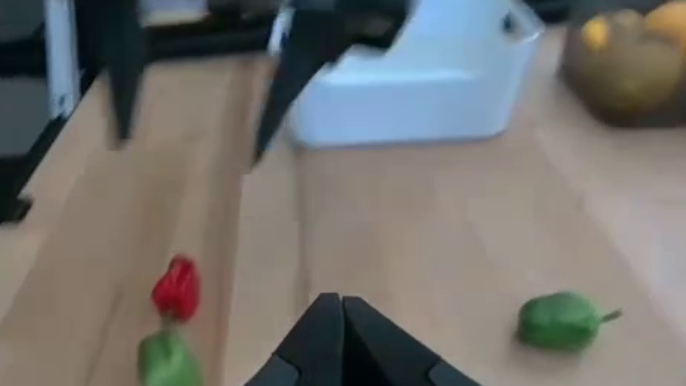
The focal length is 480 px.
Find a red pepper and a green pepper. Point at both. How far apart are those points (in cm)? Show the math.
Red pepper: pixel (176, 286), depth ≈ 26.8 cm
Green pepper: pixel (561, 318), depth ≈ 23.1 cm
Gap in the image plane ≈ 19.5 cm
Depth gap = 26.8 - 23.1 = 3.7 cm
Distance = √(gap in the image plane² + depth gap²) = √(19.5² + 3.7²) = 19.8 cm
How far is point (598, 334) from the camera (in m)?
0.248
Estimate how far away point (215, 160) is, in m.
0.396
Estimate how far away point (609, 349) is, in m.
0.241
